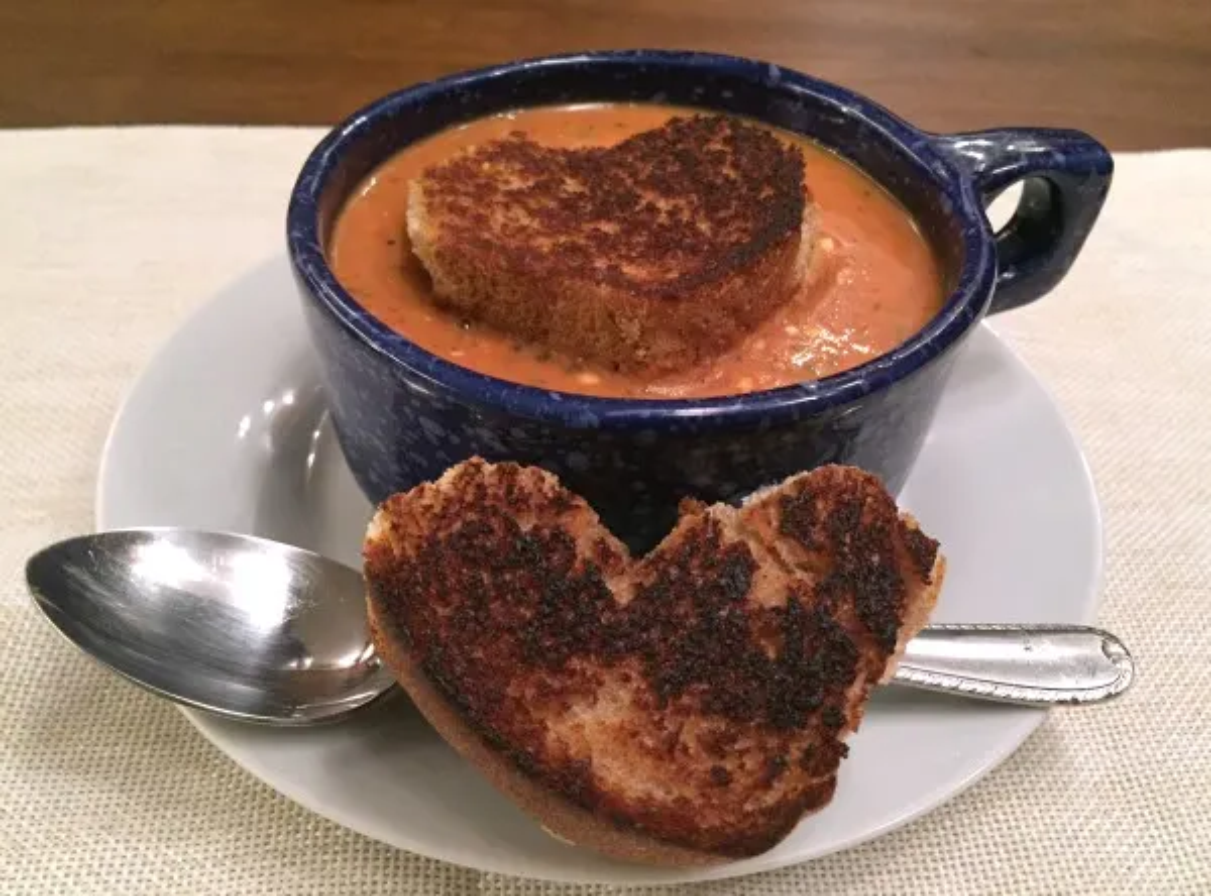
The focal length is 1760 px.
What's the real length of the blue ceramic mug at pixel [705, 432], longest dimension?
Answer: Estimated 12.8 cm.
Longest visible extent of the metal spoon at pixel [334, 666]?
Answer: Probably 17.9 cm.
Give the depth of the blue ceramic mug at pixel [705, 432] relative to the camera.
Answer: I'd estimate 26.8 cm.
